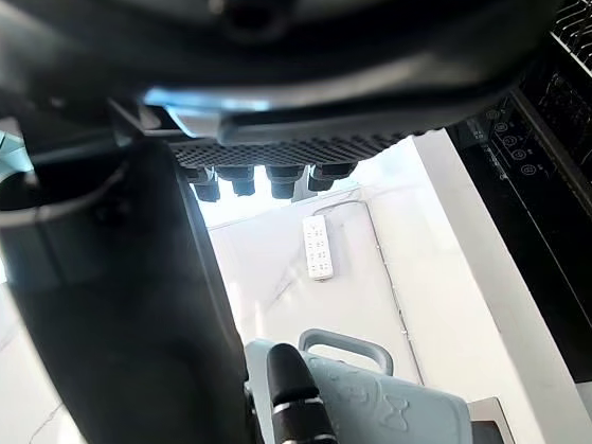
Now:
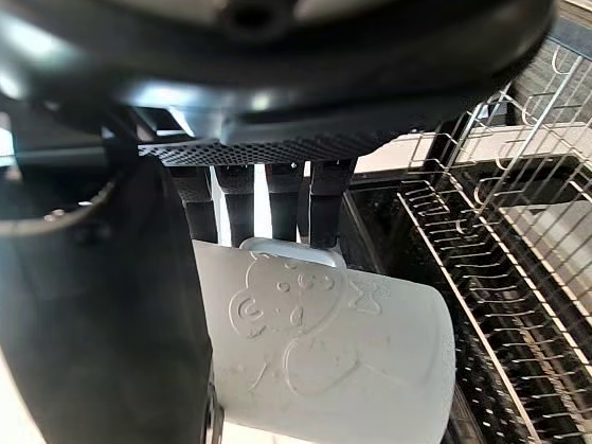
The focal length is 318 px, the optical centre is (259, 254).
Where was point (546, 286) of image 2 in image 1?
out of view
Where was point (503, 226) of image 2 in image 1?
out of view
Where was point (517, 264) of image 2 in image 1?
out of view
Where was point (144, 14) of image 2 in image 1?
on the gripper
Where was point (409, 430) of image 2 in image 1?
out of view
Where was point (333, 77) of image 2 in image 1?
on the gripper
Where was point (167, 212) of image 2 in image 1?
on the gripper
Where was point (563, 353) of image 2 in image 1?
out of view
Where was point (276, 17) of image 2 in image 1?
on the gripper
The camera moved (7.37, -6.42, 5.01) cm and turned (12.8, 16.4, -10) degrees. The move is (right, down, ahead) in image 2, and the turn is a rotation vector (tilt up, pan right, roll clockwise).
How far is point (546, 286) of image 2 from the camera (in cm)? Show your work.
Match in image 1: out of view, so can't triangulate
Depth: about 45.4 cm
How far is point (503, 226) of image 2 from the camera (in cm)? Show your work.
Match in image 1: out of view, so can't triangulate
Depth: about 52.9 cm
